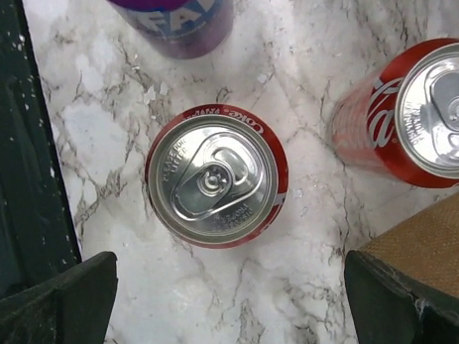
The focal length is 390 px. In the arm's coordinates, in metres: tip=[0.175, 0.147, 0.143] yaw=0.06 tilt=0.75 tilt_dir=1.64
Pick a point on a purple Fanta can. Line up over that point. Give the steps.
Purple Fanta can: at (181, 9)
Spot straight below the gripper: (232, 247)
Gap right in the picture ≈ -0.022 m
Gap up in the picture ≈ 0.103 m
Picture right, in the arm's axes = (cos(yaw), sin(yaw)) = (cos(0.06), sin(0.06)) = (0.998, 0.060)
Picture up, in the arm's axes = (-sin(yaw), cos(yaw)) = (-0.060, 0.998)
Move = gap right × picture right + gap up × picture up = -0.022 × (0.998, 0.060) + 0.103 × (-0.060, 0.998) = (-0.028, 0.101) m
Goal = tip + move = (0.175, 0.147) + (-0.028, 0.101) = (0.147, 0.248) m
Length of the move = √((-0.028)² + 0.101²) = 0.105 m
Already lined up (within 0.02 m)? 0.105 ≥ 0.02, so no
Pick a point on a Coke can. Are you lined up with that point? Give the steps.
Coke can: at (432, 119)
Spot straight below the gripper: (232, 247)
Gap right in the picture ≈ 0.081 m
Gap up in the picture ≈ 0.053 m
Picture right, in the arm's axes = (cos(yaw), sin(yaw)) = (cos(0.06), sin(0.06)) = (0.998, 0.060)
Picture up, in the arm's axes = (-sin(yaw), cos(yaw)) = (-0.060, 0.998)
Move = gap right × picture right + gap up × picture up = 0.081 × (0.998, 0.060) + 0.053 × (-0.060, 0.998) = (0.078, 0.058) m
Goal = tip + move = (0.175, 0.147) + (0.078, 0.058) = (0.253, 0.205) m
Length of the move = √(0.078² + 0.058²) = 0.097 m
Lined up (within 0.02 m)? 0.097 ≥ 0.02, so no
